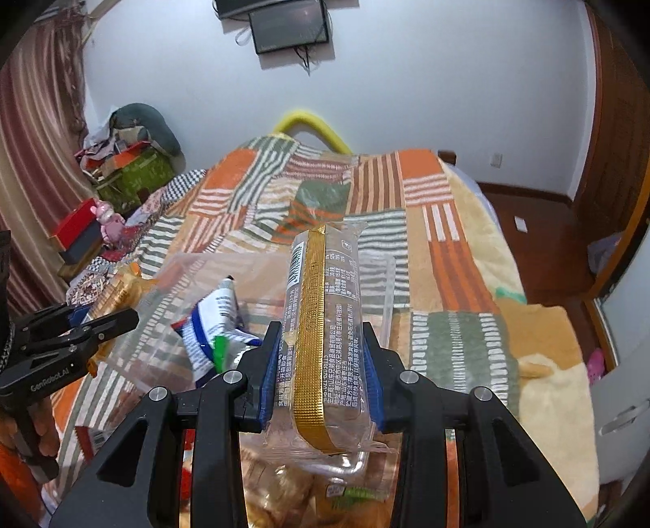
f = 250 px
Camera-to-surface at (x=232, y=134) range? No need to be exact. 136 centimetres
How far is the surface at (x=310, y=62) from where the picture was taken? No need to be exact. 101 centimetres
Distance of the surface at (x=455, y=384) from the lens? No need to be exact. 16 centimetres
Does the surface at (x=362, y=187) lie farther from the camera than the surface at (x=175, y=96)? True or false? false
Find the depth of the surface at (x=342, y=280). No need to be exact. 11 centimetres
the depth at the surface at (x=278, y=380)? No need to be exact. 9 centimetres
